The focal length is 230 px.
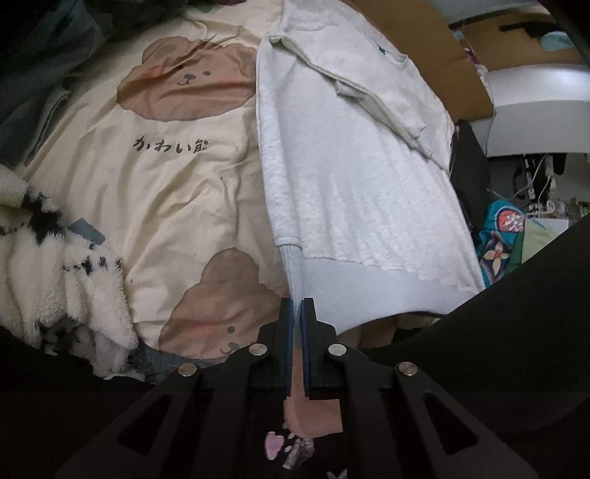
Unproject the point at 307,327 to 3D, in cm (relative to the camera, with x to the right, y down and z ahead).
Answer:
(0.4, 3.5, 9.3)

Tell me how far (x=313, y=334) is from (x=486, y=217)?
88.5 centimetres

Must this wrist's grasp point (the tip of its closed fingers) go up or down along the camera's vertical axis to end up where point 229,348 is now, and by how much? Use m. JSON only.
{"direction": "down", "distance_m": 0.103}

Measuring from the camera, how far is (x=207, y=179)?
243mm

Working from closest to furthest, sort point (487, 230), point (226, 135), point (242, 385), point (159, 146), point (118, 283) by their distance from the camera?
1. point (242, 385)
2. point (118, 283)
3. point (159, 146)
4. point (226, 135)
5. point (487, 230)

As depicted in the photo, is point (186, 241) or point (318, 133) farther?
point (318, 133)

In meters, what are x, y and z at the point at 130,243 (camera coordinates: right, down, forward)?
(-0.182, -0.002, 0.198)

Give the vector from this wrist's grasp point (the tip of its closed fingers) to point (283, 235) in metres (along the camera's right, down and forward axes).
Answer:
(-0.008, -0.041, 0.005)

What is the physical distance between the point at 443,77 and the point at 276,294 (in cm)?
87.6

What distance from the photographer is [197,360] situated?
0.812ft

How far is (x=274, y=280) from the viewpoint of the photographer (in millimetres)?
305

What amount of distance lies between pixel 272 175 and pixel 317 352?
0.360 ft

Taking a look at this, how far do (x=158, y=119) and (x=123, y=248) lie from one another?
0.157m

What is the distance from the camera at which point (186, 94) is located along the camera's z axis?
8.65 inches

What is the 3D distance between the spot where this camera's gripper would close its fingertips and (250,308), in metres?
0.175

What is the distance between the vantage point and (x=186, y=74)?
21.2cm

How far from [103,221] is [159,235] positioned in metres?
0.072

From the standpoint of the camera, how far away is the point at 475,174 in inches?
22.93

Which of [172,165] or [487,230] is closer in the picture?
[172,165]

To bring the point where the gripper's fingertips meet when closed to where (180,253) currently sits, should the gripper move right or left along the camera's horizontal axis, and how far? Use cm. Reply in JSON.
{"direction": "left", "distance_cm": 13.2}

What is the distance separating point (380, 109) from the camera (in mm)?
363

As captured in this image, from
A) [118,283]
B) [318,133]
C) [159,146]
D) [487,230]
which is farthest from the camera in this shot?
[487,230]

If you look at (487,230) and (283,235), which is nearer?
(283,235)

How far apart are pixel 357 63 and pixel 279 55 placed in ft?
0.592

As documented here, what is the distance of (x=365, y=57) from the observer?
0.359 m

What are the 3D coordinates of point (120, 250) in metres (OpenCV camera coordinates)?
(-0.191, 0.006, 0.190)

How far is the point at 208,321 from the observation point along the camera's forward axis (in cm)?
25.0
